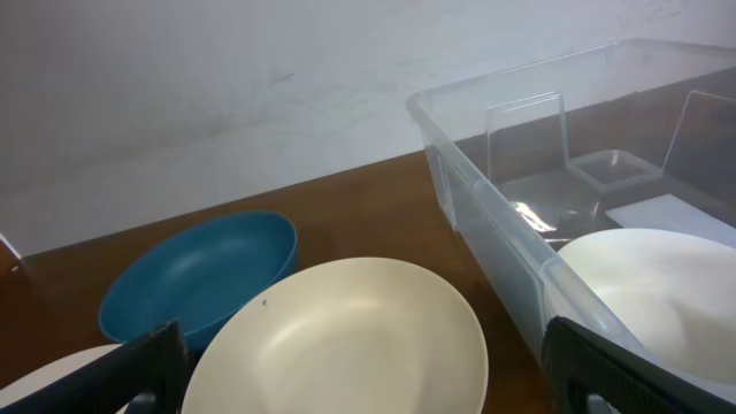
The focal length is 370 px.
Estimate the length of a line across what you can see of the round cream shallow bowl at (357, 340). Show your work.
True span ≈ 19.5 cm
Edge pixels: (216, 335), (482, 335)
Apparent span = 482 - 216 = 266 px
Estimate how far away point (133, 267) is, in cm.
41.6
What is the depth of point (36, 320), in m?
0.452
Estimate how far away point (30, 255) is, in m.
0.613
